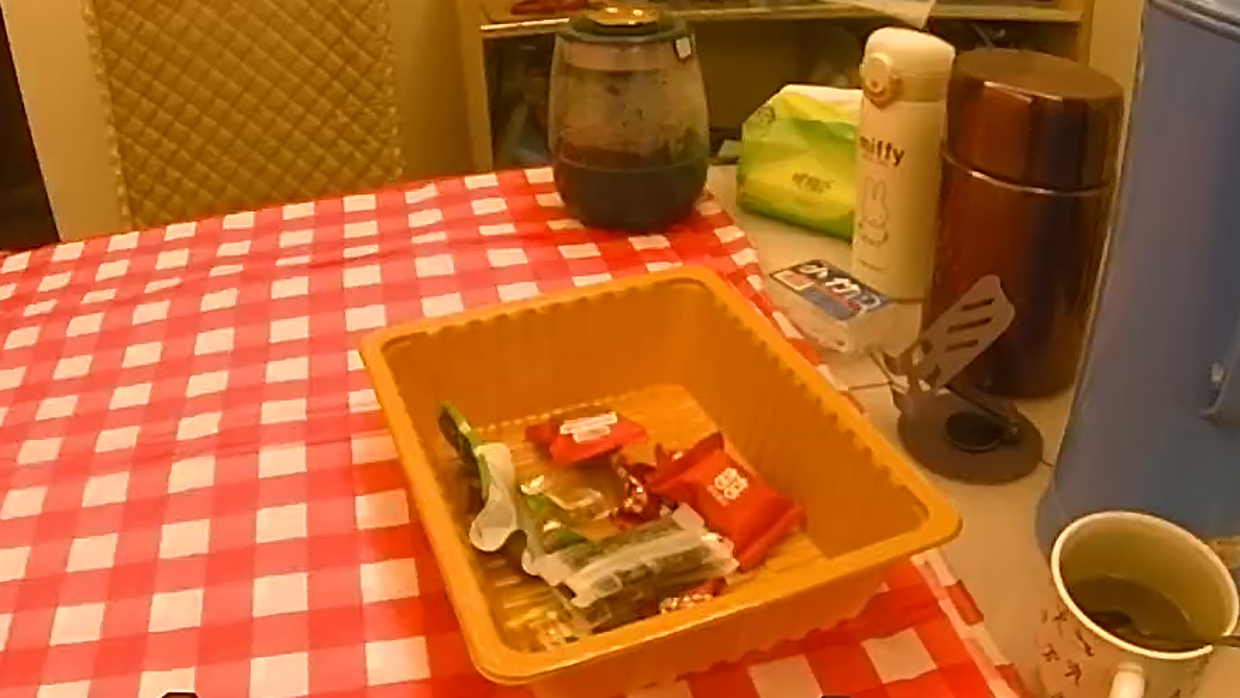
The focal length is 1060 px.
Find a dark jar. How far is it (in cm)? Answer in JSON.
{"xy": [629, 119], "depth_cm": 75.6}
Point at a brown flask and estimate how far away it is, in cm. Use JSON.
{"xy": [1025, 216], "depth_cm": 53.8}
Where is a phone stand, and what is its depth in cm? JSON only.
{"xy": [933, 436], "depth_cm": 56.8}
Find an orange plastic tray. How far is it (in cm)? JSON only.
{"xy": [912, 501], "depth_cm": 43.8}
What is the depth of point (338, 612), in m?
0.501
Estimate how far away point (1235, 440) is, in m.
0.370
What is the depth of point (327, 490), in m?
0.579
